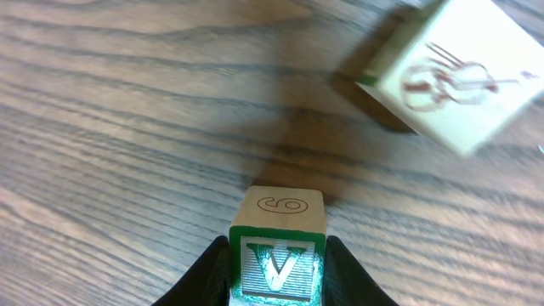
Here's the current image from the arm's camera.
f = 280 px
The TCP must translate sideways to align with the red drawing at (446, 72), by 4.2 centimeters right.
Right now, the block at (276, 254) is 1.4 centimeters from the gripper tips.
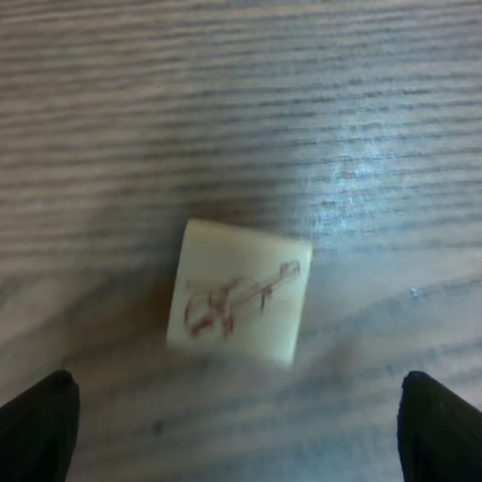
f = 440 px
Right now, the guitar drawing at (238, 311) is 1.9 centimeters from the gripper tips.
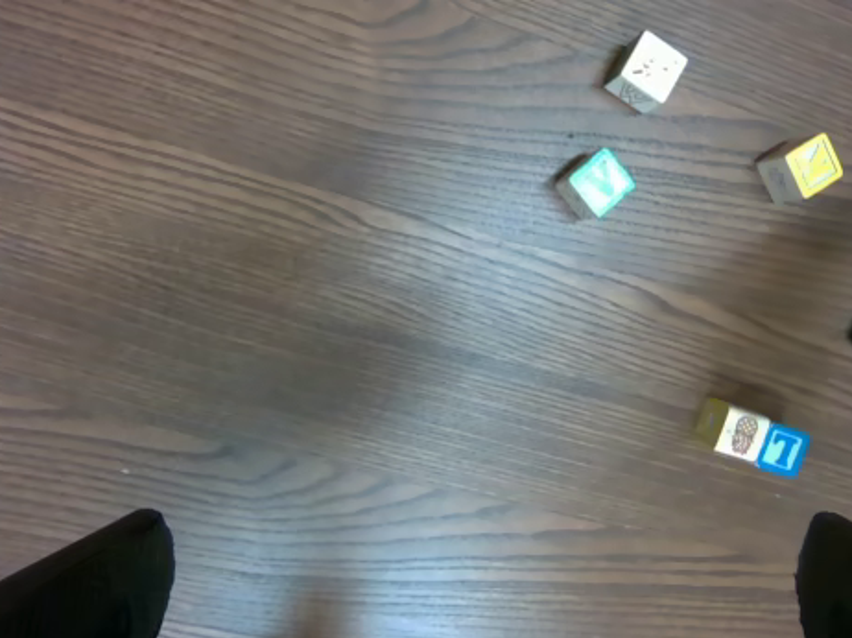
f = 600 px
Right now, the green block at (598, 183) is 28.2 centimeters from the gripper tips.
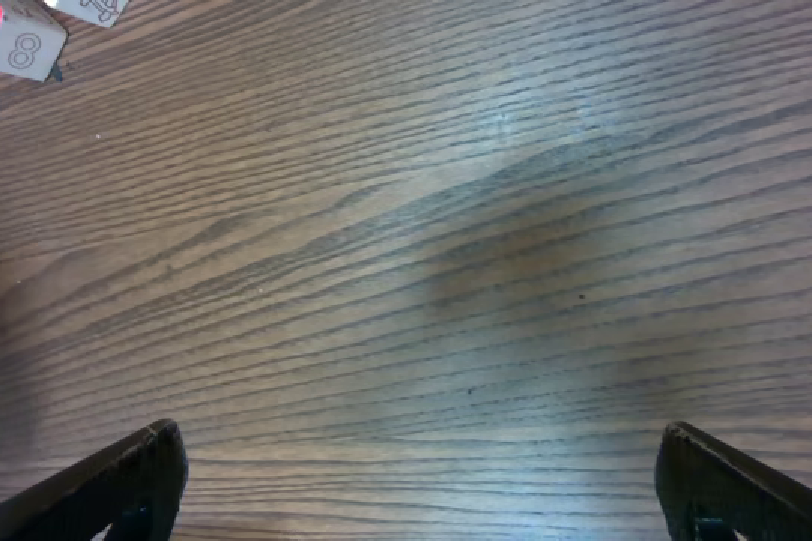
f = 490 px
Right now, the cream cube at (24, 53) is 28.6 centimeters from the gripper tips.
